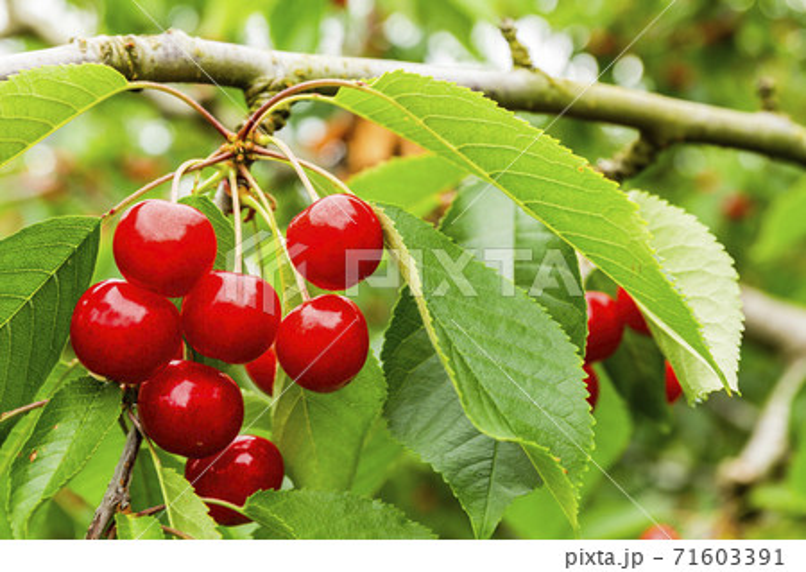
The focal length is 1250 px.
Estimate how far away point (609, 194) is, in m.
0.252
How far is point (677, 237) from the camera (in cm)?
30.7
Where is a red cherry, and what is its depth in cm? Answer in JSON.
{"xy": [124, 330], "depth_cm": 24.1}
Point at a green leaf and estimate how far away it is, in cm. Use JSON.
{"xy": [532, 183], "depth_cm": 25.3}
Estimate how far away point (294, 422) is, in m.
0.289
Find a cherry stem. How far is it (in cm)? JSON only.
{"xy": [273, 226], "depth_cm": 26.9}
